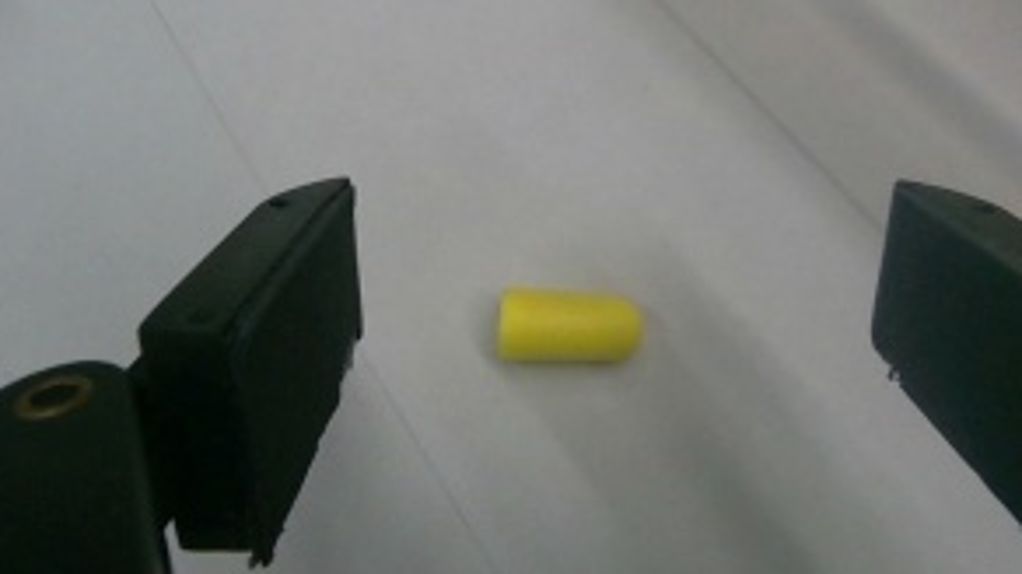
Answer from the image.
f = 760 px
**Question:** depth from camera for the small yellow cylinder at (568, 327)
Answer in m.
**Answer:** Roughly 0.129 m from the viewpoint.

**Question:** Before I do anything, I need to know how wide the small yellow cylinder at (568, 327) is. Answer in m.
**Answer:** It's about 0.012 m across.

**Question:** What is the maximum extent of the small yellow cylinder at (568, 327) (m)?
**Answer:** Somewhere around 0.025 m.

